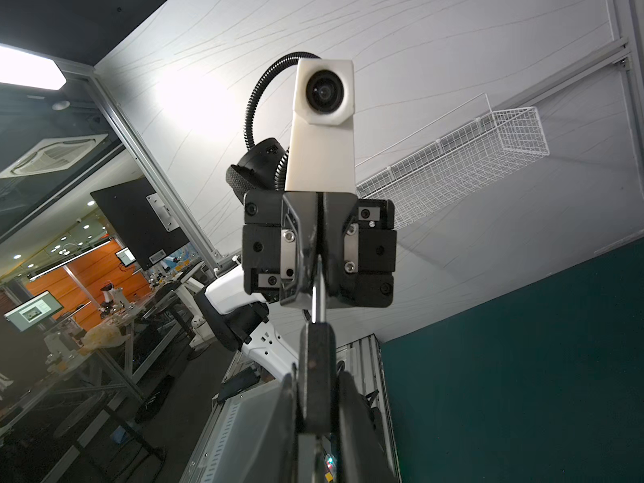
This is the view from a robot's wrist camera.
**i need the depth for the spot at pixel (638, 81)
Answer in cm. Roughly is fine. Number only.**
53

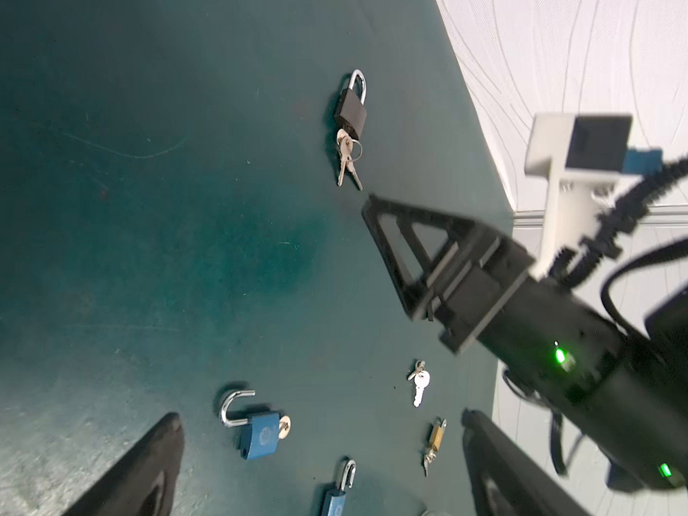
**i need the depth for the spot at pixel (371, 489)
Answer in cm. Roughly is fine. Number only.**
36

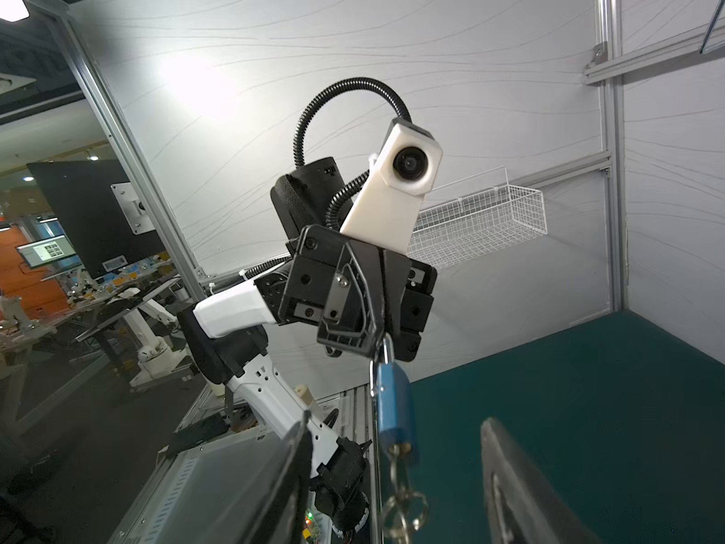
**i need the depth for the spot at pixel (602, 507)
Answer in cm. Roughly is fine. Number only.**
43

